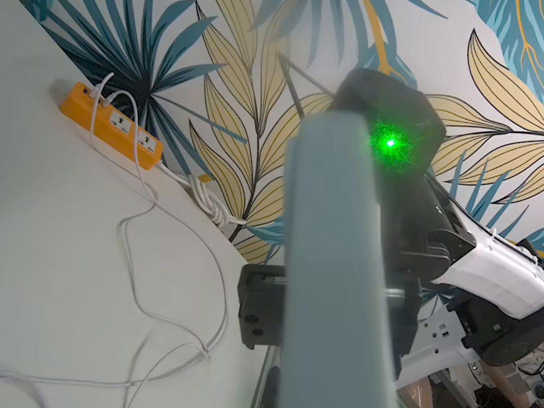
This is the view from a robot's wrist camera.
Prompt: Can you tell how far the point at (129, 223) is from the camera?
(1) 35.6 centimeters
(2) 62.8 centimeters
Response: (2) 62.8 centimeters

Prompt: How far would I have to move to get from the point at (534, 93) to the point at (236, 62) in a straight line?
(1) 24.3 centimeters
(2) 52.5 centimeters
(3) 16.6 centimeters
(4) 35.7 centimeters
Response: (2) 52.5 centimeters

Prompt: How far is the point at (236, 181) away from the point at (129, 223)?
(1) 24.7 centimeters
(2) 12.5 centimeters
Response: (1) 24.7 centimeters

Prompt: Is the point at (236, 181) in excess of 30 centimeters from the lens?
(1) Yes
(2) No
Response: (1) Yes

